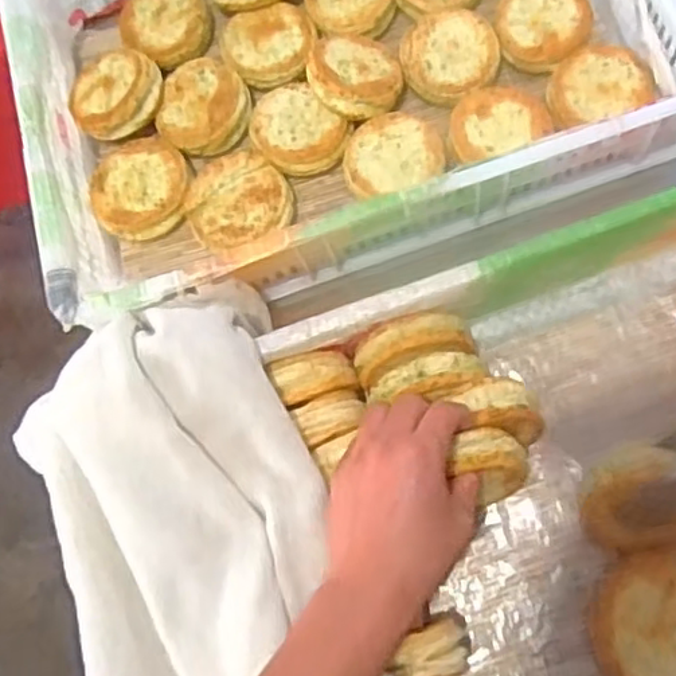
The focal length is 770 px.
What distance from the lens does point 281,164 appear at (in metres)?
0.732

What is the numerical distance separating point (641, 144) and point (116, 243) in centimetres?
51.4

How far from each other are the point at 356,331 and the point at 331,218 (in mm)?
96

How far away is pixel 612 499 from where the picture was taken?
57.7 cm

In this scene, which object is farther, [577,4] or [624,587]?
[577,4]

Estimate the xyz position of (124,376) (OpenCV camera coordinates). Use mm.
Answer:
(-154, 25, 581)

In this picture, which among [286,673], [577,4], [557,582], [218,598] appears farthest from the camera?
[577,4]

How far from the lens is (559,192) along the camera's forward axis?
718 mm

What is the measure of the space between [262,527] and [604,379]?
31.8 centimetres

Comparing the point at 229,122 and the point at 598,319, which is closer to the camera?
the point at 598,319

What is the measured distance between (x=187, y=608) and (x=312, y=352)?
0.200m

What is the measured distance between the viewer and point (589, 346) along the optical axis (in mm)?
680

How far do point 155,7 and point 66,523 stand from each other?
0.525 m

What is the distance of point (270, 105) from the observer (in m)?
0.751

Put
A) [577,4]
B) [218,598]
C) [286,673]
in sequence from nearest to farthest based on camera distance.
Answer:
1. [286,673]
2. [218,598]
3. [577,4]

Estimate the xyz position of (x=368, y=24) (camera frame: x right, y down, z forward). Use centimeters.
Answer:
(3.1, -32.5, 76.1)

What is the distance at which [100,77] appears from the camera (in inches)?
30.75

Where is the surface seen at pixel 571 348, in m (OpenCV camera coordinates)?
(0.210, 0.008, 0.684)

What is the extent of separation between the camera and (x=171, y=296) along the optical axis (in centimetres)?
64.0

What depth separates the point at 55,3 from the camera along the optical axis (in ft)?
2.632

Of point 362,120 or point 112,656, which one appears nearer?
point 112,656

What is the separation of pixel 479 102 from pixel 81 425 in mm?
448

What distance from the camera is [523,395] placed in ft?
1.983
